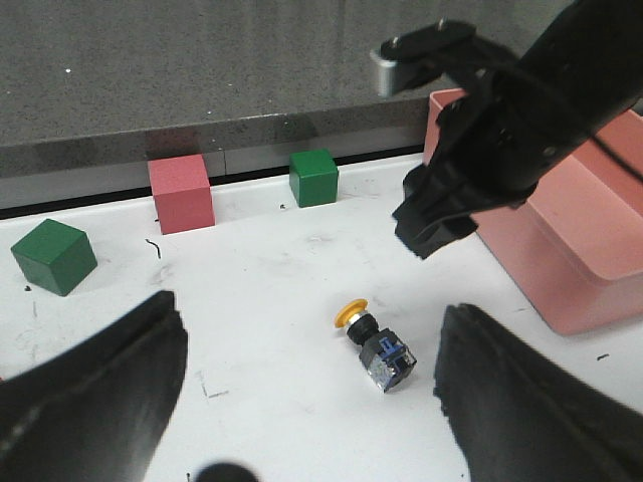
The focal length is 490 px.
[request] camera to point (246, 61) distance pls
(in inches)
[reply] 26.0 in
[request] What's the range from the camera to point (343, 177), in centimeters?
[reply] 64.4 cm
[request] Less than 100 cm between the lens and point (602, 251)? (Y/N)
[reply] Y
